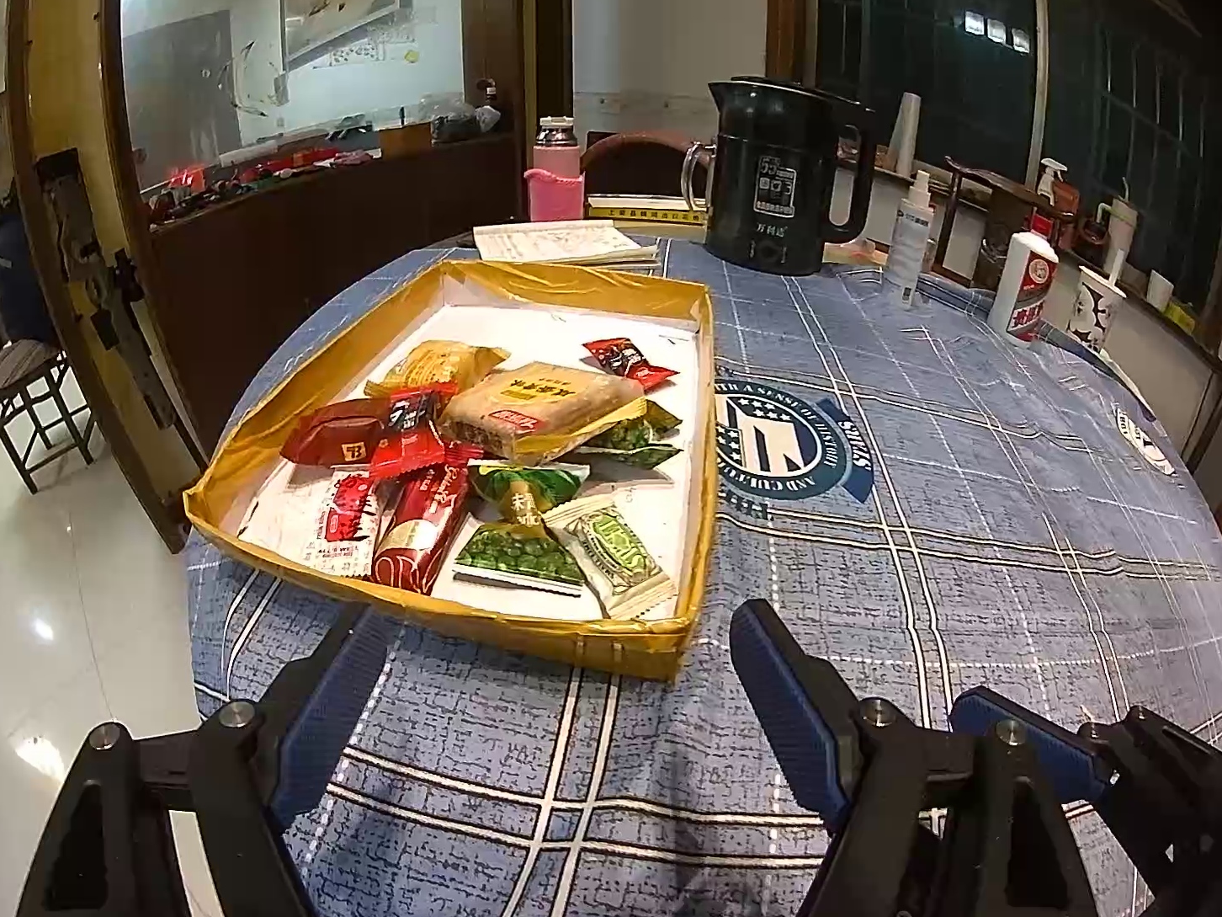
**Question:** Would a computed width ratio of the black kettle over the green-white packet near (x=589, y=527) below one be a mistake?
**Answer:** yes

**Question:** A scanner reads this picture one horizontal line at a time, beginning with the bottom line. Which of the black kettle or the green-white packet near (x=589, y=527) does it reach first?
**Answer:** the green-white packet

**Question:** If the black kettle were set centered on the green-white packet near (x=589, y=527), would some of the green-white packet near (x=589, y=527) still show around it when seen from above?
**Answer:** no

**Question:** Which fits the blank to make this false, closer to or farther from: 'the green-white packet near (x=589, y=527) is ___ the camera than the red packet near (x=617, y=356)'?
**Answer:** farther from

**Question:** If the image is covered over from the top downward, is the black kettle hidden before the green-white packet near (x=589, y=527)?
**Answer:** yes

